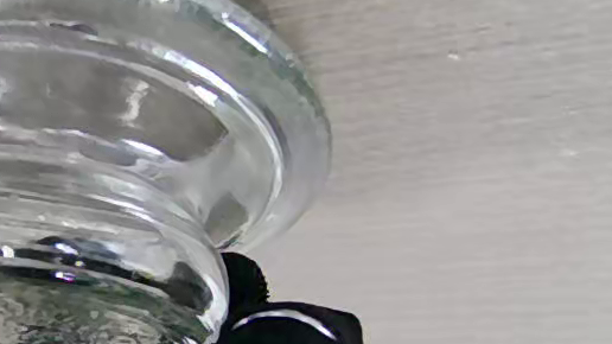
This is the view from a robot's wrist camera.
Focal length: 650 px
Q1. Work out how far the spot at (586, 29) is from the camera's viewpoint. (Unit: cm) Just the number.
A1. 12.0

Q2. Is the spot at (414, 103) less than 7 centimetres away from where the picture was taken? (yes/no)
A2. No

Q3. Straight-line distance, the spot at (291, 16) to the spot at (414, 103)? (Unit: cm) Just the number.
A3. 3.3

